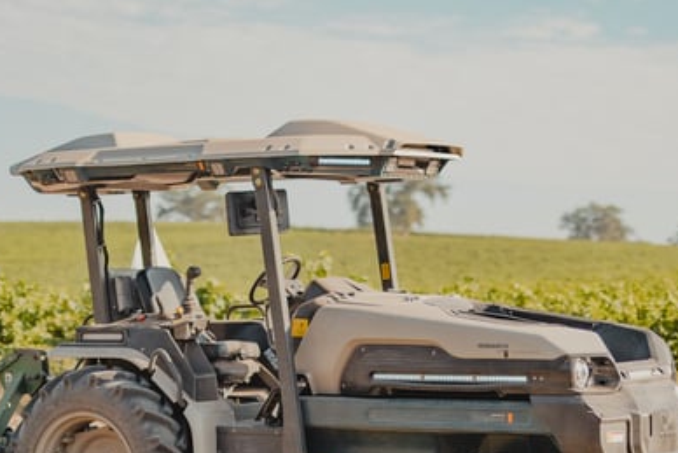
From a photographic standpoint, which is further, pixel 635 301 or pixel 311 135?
pixel 635 301

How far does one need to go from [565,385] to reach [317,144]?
1902 millimetres

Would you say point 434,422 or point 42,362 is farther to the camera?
point 42,362

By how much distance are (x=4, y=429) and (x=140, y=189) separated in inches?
70.8

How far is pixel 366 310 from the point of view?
8.26 meters

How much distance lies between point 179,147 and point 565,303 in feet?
41.9

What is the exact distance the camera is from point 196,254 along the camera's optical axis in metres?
53.5

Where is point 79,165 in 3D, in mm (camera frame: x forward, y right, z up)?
(8805, -1583, 373)

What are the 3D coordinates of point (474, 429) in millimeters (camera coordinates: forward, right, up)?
(7770, 725, -1086)

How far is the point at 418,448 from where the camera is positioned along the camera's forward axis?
812cm

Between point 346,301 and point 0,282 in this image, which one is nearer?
point 346,301

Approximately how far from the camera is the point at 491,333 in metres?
7.89

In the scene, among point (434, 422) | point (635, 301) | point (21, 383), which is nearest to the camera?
point (434, 422)

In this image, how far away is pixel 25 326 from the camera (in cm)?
2083

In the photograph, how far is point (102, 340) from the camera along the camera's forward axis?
8795 millimetres

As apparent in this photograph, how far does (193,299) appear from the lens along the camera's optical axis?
925cm

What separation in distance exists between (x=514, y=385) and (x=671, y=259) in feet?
198

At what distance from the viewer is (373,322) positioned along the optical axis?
820 centimetres

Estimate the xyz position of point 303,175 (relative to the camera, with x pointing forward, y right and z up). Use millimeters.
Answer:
(8479, -210, 296)

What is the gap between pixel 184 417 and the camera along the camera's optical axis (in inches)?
337

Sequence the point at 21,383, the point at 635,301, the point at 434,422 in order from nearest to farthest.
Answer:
the point at 434,422 → the point at 21,383 → the point at 635,301

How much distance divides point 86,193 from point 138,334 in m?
1.02

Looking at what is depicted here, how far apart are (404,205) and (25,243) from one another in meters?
18.9
